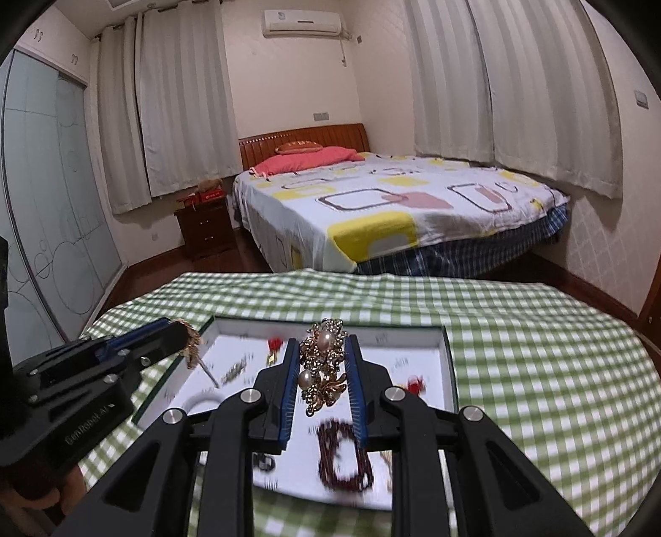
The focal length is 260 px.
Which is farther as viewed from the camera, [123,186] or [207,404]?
[123,186]

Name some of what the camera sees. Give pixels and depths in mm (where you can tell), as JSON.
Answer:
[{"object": "dark beaded bracelet", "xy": [344, 457]}, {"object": "tray", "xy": [414, 337], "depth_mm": 297}]

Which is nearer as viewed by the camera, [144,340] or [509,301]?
[144,340]

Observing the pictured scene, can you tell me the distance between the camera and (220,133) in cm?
197.1

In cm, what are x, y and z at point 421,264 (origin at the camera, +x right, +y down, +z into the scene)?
(22.2, -1.0, 60.4)

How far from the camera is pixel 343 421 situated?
22.3 cm

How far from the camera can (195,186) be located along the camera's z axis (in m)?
2.075

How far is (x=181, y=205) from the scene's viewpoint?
202.0cm

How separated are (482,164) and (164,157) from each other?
251.6 centimetres

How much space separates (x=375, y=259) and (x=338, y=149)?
1889 millimetres

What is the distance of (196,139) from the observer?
190.3 centimetres

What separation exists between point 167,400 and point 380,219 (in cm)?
52.7

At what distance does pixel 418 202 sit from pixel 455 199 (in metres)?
0.198

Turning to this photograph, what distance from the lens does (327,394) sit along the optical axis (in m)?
0.108

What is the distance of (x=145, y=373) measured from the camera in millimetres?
296

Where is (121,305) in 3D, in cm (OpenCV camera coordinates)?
(-54.1, 8.9, 50.6)

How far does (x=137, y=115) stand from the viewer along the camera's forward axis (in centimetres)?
153.4

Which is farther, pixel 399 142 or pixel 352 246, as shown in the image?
pixel 399 142
